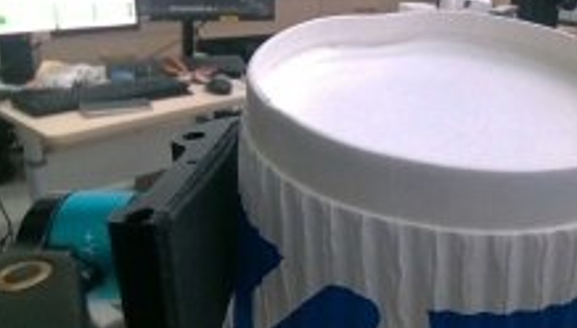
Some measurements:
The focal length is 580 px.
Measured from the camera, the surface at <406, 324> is 3 in away.
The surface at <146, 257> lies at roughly 3 in from the camera.
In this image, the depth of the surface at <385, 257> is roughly 3 in.
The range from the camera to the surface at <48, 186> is 72 in.
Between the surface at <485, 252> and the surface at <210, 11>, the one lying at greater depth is the surface at <210, 11>.
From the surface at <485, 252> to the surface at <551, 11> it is 58 in.
